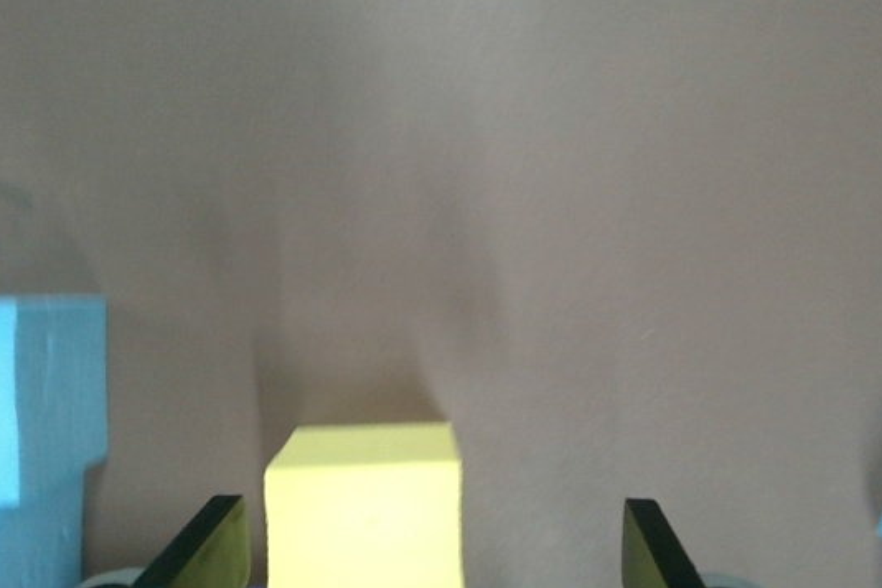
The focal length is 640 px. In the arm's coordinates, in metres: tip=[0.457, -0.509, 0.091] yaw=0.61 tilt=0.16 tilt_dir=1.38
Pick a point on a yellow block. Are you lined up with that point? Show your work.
Yellow block: pixel (361, 499)
Going straight down, the gripper lands at: (429, 495)
Gap right in the picture: about -0.021 m
Gap up in the picture: about -0.001 m
Picture right, in the arm's axes = (cos(yaw), sin(yaw)) = (cos(0.61), sin(0.61)) = (0.820, 0.573)
Picture up, in the arm's axes = (-sin(yaw), cos(yaw)) = (-0.573, 0.820)
Move = gap right * picture right + gap up * picture up = -0.021 * (0.820, 0.573) + (-0.001) * (-0.573, 0.820) = (-0.017, -0.013) m
Goal = tip + move = (0.457, -0.509) + (-0.017, -0.013) = (0.440, -0.522) m
Length of the move = sqrt((-0.017)^2 + (-0.013)^2) = 0.021 m
Lined up (within 0.02 m)? 0.021 >= 0.02, so no
